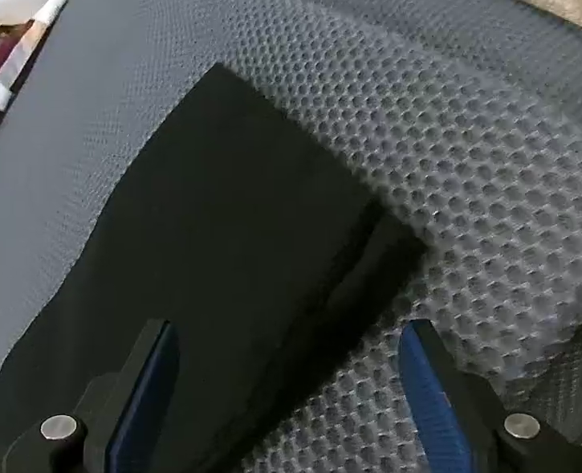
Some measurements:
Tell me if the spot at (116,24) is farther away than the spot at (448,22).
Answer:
Yes.
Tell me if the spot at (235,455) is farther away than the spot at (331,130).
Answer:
No.
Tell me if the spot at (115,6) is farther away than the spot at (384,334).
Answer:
Yes.
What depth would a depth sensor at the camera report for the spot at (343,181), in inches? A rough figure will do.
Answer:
About 5 inches.
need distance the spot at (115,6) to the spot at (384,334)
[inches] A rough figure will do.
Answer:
About 14 inches.
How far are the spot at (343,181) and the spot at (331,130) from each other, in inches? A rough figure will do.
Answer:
About 1 inch.
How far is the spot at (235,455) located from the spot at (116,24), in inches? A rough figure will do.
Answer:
About 12 inches.
